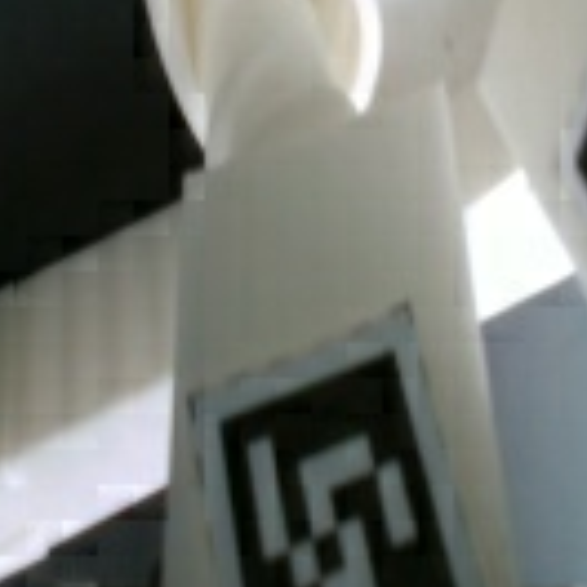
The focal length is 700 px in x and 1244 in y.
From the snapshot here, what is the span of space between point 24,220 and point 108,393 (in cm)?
3.2

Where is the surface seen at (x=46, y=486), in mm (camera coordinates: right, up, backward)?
(-53, -23, -152)

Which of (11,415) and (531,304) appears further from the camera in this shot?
(531,304)

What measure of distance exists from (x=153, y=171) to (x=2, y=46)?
36 mm

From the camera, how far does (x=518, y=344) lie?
0.723 ft

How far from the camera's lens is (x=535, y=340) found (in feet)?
0.73

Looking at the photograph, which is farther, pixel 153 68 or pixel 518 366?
pixel 518 366

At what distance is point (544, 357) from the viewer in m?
0.23

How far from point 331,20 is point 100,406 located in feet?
0.23

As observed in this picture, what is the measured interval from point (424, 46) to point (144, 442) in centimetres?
7.8

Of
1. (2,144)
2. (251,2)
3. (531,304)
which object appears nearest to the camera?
(251,2)

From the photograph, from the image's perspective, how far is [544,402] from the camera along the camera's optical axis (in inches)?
9.35

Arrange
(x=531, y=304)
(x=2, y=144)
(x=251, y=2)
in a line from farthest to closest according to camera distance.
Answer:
(x=531, y=304), (x=2, y=144), (x=251, y=2)

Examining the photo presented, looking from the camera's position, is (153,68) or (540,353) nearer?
(153,68)

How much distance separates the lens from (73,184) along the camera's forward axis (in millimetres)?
158

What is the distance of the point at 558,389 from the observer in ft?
0.77

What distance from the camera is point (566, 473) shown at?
0.854 feet

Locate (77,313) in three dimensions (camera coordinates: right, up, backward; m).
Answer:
(-0.049, -0.003, -0.160)

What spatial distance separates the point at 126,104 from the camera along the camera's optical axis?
152mm

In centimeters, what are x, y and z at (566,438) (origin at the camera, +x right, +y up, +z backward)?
(9.6, -2.9, -25.0)

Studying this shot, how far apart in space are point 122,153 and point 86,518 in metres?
0.05

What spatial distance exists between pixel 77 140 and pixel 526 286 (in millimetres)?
102

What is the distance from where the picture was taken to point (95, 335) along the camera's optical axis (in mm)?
156
